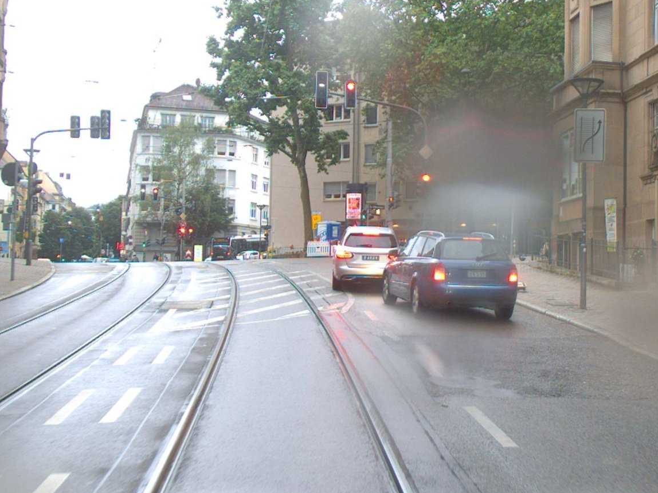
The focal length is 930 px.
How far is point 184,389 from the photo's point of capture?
8667mm

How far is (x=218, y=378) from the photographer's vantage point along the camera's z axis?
31.1 feet

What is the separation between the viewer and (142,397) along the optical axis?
8.31 metres

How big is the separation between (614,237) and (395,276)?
10.8m

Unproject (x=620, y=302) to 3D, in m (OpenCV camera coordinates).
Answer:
(6.02, 1.10, 18.76)

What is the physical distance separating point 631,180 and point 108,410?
22.1 metres

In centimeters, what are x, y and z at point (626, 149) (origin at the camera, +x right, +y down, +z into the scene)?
(886, -276, 2703)

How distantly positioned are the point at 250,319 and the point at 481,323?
383cm

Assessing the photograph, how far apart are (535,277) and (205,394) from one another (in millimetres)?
18745

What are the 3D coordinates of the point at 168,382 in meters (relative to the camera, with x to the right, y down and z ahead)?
(-1.55, 1.26, 9.12)

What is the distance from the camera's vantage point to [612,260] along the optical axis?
88.2 feet

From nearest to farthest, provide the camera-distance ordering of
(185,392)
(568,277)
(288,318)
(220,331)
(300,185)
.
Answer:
(185,392) < (220,331) < (288,318) < (568,277) < (300,185)

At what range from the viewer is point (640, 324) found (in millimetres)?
15024

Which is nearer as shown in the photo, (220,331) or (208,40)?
(220,331)

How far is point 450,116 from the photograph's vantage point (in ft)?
181

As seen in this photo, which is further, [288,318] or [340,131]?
[340,131]

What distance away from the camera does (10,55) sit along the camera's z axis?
49711 mm

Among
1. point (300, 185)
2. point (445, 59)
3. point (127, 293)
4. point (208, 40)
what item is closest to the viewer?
point (127, 293)

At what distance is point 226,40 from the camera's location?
207ft

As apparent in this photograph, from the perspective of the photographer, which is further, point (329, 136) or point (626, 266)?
point (329, 136)

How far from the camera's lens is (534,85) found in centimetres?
5010

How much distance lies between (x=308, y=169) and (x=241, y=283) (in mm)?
52130

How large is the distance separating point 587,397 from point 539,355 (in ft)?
8.30
